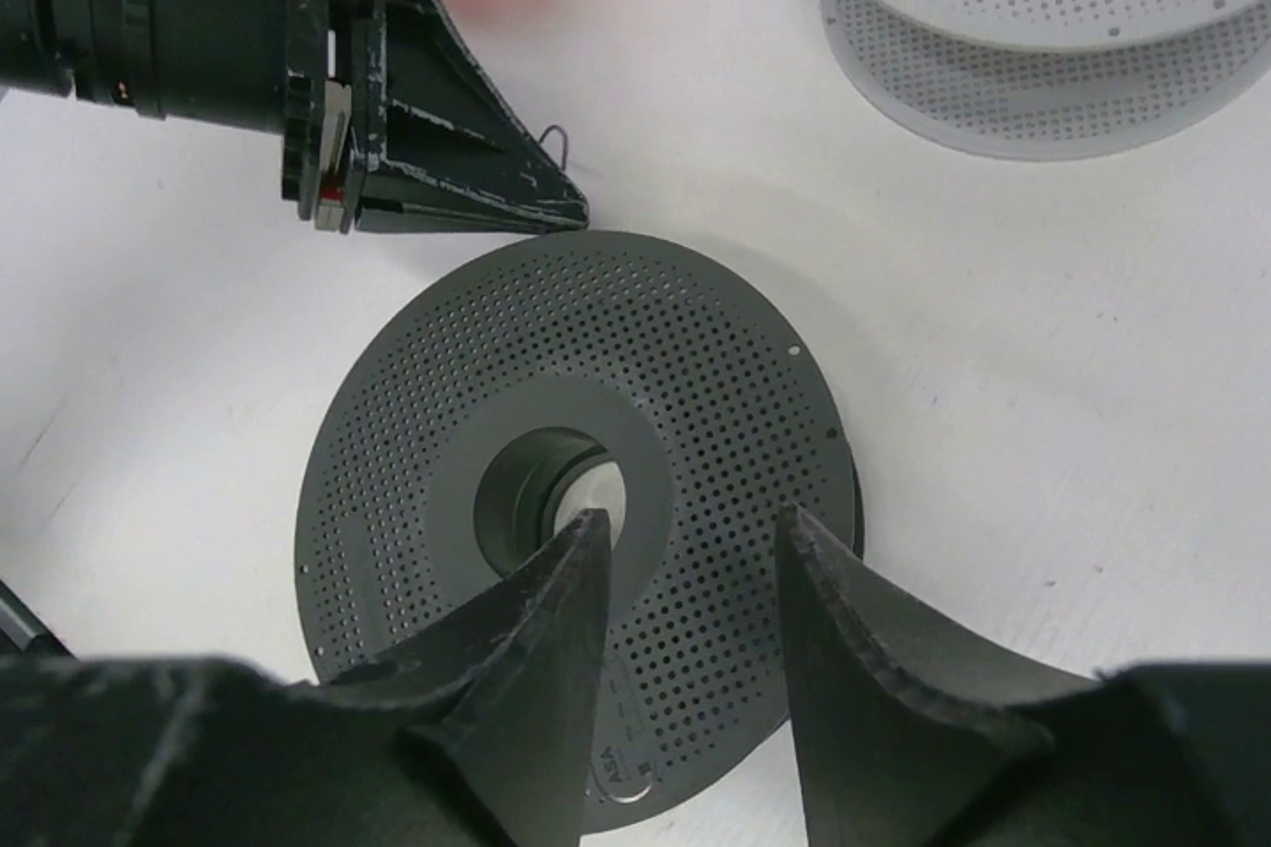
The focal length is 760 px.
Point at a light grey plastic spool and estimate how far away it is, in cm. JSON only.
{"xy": [1031, 106], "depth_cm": 30.5}
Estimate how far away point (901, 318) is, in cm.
30.4
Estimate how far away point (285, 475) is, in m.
0.362
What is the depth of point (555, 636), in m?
0.091
